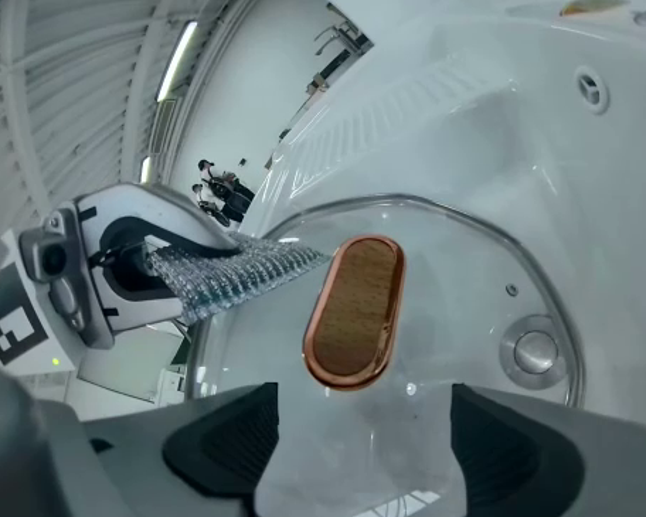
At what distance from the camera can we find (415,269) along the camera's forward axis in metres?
0.216

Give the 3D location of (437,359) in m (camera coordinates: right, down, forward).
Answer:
(0.103, 0.093, 0.163)

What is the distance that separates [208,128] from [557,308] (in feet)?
17.069

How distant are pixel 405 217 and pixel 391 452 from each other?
0.803 feet

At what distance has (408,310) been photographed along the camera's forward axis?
20.9 centimetres

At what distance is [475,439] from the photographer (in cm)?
4.7

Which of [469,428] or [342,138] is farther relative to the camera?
[342,138]

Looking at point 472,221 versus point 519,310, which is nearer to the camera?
point 519,310

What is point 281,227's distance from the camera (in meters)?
0.228

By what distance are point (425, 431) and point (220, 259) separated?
0.696 ft

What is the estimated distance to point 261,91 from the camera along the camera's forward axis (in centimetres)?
325.5

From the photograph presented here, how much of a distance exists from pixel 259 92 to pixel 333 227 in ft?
14.188

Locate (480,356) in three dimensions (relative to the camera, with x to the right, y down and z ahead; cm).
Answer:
(13.1, 8.2, 13.6)

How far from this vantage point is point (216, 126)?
3.799m

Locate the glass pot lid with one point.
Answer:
(478, 289)

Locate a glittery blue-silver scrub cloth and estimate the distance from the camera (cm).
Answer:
[238, 272], 11.5 cm

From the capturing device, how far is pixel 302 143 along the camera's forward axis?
0.372 m

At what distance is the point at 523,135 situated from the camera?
129mm

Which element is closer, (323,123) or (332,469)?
(332,469)
